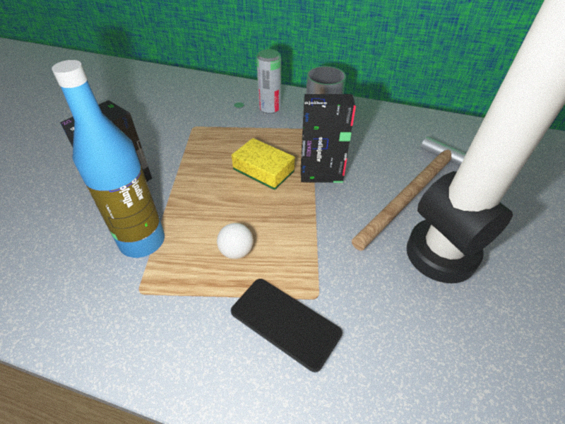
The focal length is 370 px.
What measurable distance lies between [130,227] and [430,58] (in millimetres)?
855

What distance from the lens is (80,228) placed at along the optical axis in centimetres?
64.8

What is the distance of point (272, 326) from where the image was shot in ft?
1.690

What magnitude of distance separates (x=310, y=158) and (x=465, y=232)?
29.5 centimetres

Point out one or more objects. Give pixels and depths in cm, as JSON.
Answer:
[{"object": "hammer", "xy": [409, 191], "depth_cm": 67.8}, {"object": "sponge", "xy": [263, 163], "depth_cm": 70.5}, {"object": "ball", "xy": [234, 241], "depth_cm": 56.3}, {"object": "phone", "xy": [287, 324], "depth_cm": 51.7}]

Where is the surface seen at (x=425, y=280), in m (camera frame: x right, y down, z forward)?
(0.221, 0.106, 0.579)

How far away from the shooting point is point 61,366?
48.8cm

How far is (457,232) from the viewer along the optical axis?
19.80 inches

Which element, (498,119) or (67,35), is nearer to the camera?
(498,119)

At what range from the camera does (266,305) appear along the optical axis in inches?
21.14

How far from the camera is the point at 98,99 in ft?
3.064

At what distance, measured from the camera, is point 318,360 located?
48.4cm

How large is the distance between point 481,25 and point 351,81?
0.343m

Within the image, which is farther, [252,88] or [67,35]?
[67,35]

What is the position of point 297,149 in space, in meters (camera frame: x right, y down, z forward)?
(0.032, -0.133, 0.796)

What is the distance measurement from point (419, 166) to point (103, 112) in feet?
1.965

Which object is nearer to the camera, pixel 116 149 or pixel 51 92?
pixel 116 149

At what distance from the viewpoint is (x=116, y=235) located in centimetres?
56.6
